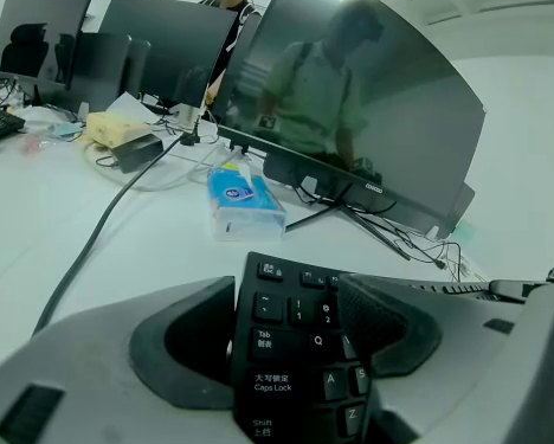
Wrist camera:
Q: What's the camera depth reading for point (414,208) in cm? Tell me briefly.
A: The distance from the camera to point (414,208) is 35.3 centimetres.
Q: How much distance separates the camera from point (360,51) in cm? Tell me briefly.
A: In this image, the depth of point (360,51) is roughly 19.1 centimetres.
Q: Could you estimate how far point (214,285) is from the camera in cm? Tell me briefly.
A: Point (214,285) has a depth from the camera of 8.2 centimetres.
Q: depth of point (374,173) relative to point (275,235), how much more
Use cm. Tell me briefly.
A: The additional distance from the camera to point (374,173), beyond point (275,235), is 4.0 centimetres.
